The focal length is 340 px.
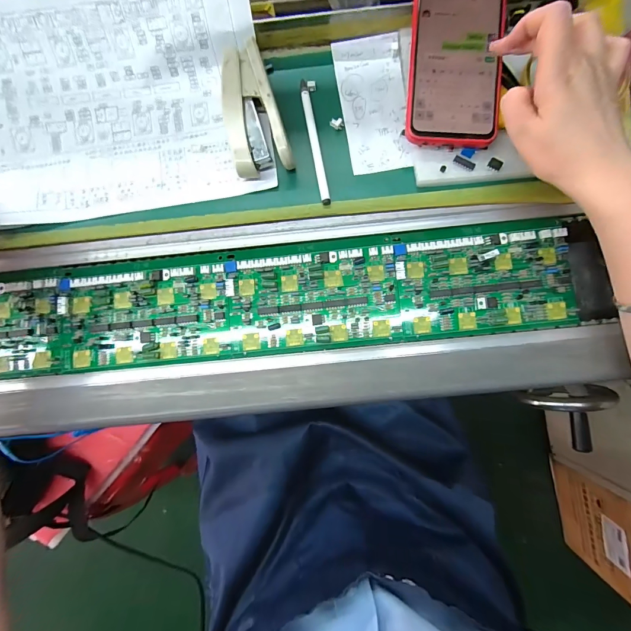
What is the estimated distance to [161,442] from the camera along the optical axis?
0.648 m

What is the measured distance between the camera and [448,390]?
0.291 metres

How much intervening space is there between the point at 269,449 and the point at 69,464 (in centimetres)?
37.8

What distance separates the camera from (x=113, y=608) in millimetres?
1009

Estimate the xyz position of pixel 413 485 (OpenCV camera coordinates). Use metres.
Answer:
(0.119, 0.202, 0.413)

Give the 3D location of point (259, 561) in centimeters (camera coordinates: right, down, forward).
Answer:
(-6.3, 28.3, 41.0)

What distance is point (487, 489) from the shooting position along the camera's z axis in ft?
3.406

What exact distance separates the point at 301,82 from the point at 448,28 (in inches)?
5.32

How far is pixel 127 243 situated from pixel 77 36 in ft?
0.626

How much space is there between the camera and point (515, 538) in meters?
1.017

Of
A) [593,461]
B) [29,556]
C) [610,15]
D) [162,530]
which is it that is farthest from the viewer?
[162,530]

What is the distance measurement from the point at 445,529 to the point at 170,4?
1.965ft

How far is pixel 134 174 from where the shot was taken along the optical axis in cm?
31.8

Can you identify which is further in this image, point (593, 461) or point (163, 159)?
point (593, 461)

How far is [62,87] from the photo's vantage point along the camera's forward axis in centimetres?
31.7

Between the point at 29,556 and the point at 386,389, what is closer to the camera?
the point at 386,389

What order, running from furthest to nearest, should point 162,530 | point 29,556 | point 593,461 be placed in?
point 162,530 > point 29,556 > point 593,461

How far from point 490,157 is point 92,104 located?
374 mm

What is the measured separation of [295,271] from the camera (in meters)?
0.311

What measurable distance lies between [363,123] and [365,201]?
80 mm

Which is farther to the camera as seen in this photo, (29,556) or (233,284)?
(29,556)

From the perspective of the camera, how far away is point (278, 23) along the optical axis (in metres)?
0.304

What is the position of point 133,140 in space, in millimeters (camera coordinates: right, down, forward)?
(-174, -169, 322)
